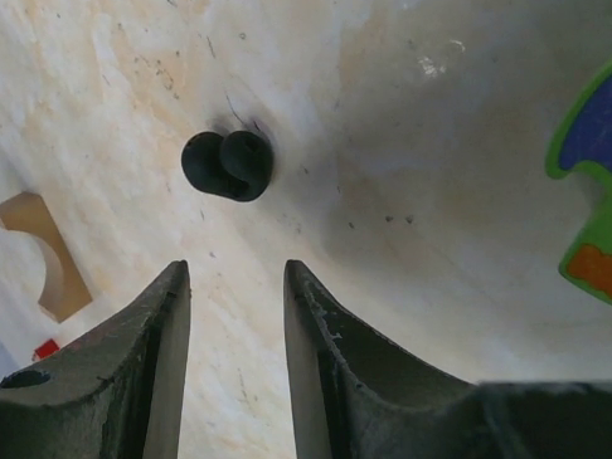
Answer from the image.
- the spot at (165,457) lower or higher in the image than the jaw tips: Lower.
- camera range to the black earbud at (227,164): 14.7 centimeters.
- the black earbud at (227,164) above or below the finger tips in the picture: Above.
